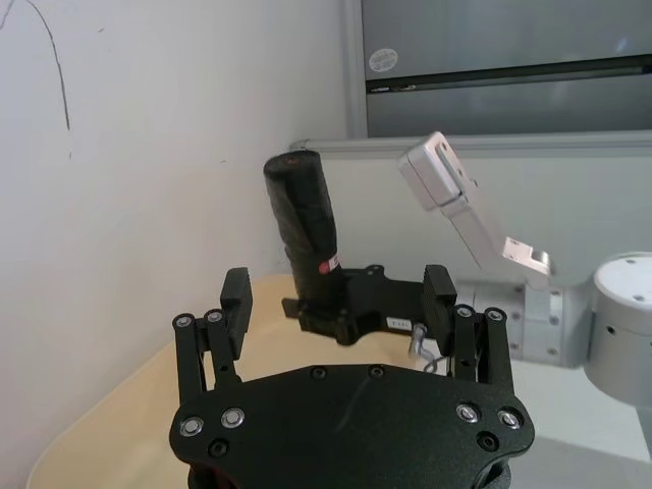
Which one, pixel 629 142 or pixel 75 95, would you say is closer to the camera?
pixel 75 95

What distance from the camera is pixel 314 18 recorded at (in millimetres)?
838

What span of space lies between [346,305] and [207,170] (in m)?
0.350

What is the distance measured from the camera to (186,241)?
1.795 ft

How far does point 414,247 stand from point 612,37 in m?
0.613

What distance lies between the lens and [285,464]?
96 mm

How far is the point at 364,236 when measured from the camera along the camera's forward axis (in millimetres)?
792

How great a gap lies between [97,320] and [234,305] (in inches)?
14.06

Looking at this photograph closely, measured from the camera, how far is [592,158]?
0.600 metres

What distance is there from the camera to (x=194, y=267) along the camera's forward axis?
0.567 meters

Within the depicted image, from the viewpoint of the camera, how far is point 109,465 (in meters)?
0.380

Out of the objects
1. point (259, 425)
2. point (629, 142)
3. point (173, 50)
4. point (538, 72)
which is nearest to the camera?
point (259, 425)

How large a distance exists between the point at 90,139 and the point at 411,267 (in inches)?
22.65

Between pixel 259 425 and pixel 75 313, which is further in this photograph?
pixel 75 313

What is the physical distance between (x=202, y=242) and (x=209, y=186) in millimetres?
81

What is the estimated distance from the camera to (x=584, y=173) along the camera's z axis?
61.3cm

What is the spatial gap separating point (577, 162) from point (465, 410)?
63.4 centimetres

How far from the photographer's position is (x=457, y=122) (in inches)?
38.93

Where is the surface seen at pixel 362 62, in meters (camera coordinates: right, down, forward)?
(0.096, -0.476, 1.036)

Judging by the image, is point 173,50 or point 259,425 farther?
point 173,50

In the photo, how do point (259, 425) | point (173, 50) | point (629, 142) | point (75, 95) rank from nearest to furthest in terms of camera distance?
1. point (259, 425)
2. point (75, 95)
3. point (173, 50)
4. point (629, 142)

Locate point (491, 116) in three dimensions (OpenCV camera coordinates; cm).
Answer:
(40.0, -31.1, 95.7)

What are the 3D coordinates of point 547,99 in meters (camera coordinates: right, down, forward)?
(0.506, -0.334, 0.903)
